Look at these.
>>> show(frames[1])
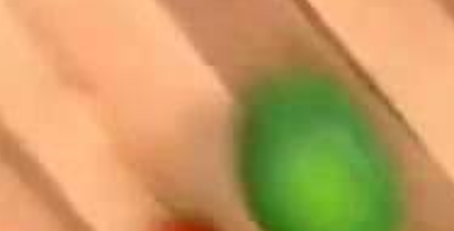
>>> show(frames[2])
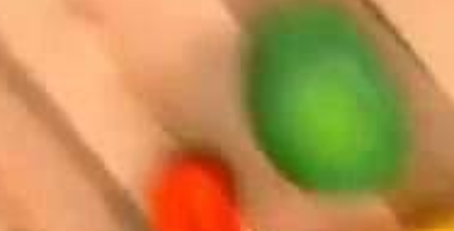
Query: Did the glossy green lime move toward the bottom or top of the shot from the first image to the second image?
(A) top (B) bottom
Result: (A) top
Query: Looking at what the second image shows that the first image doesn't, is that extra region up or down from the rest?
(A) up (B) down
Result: (B) down
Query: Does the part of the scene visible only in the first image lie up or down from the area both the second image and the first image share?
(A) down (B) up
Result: (B) up
